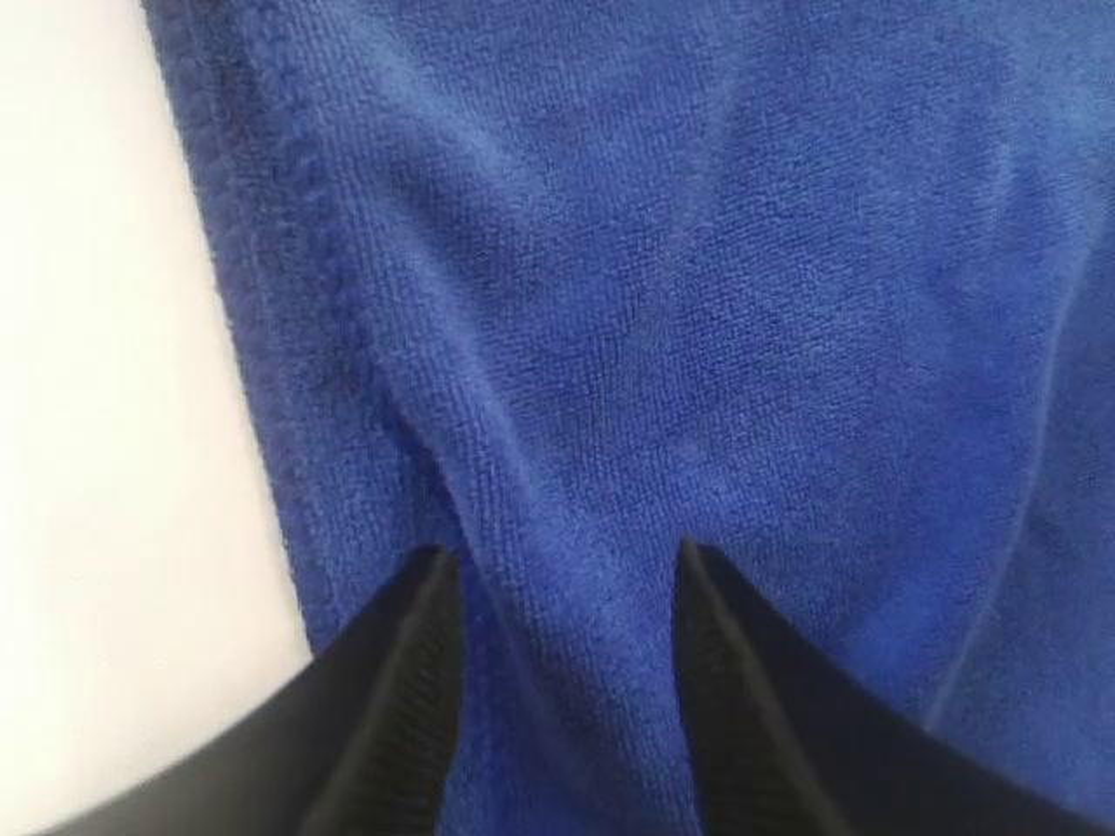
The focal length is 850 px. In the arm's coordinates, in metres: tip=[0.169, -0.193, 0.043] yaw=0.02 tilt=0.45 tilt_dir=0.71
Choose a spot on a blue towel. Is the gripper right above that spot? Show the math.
Blue towel: pixel (697, 262)
Where the gripper would land: (523, 568)
Error right in the image ≈ 0.032 m
Error up in the image ≈ 0.049 m
Image right, in the arm's axes = (cos(yaw), sin(yaw)) = (cos(0.02), sin(0.02)) = (1.000, 0.020)
Image up, in the arm's axes = (-sin(yaw), cos(yaw)) = (-0.020, 1.000)
Move = error right * image right + error up * image up = 0.032 * (1.000, 0.020) + 0.049 * (-0.020, 1.000) = (0.031, 0.050) m
New position = tip + move = (0.169, -0.193) + (0.031, 0.050) = (0.200, -0.143) m
Distance to move = sqrt(0.031^2 + 0.050^2) = 0.059 m
Lined up (within 0.02 m)? 0.059 >= 0.02, so no
